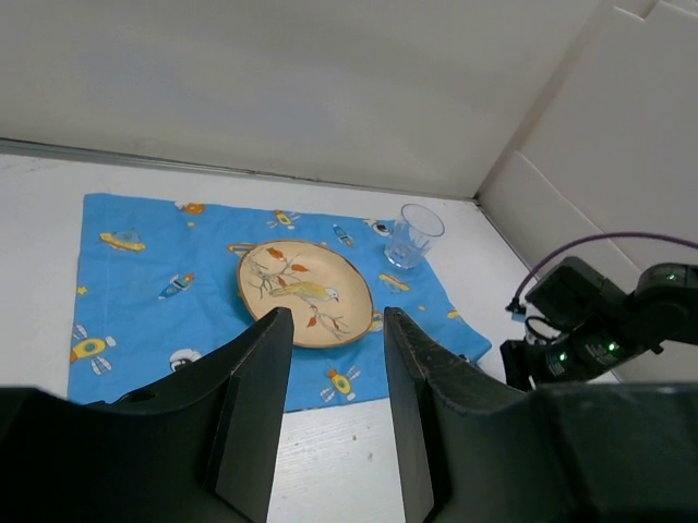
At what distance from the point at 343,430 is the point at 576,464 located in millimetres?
495

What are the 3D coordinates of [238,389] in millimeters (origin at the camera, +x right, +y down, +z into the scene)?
(-22, 23, 81)

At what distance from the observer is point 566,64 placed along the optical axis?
90.4cm

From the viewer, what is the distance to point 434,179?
3.352 ft

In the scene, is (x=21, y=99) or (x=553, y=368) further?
(x=21, y=99)

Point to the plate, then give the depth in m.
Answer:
(307, 293), 0.611 m

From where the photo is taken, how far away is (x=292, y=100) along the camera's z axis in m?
0.740

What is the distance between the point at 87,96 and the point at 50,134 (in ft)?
0.276

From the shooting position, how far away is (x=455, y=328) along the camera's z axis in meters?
0.696

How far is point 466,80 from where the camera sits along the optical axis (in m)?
0.847

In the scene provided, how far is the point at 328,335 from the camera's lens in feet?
1.877

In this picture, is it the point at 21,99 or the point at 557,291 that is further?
the point at 21,99

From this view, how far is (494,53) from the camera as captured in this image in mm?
828

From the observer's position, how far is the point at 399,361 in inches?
3.93

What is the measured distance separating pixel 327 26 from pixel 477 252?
0.520 m

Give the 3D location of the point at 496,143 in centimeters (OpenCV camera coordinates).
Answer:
(34.5, -29.7, 101.3)

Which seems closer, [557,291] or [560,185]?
[557,291]

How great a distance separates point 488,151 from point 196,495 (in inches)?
42.01
